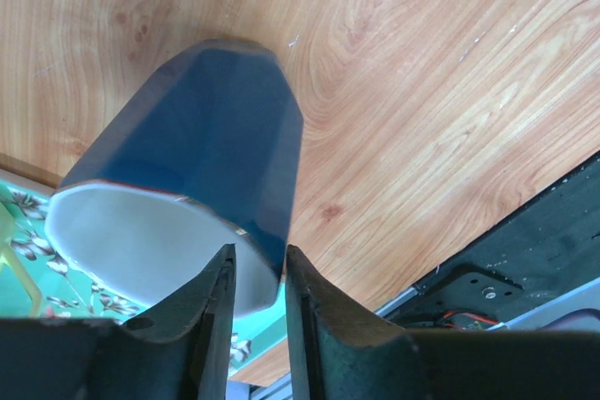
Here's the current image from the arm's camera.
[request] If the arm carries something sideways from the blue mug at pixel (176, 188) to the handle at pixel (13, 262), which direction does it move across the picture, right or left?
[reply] left
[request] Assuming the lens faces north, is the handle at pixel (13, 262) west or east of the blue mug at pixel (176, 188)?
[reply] west
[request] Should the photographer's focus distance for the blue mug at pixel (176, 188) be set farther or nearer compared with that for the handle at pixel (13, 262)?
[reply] nearer
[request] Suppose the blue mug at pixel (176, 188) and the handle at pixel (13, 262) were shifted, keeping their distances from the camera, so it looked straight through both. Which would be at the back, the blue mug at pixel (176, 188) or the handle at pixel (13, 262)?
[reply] the handle
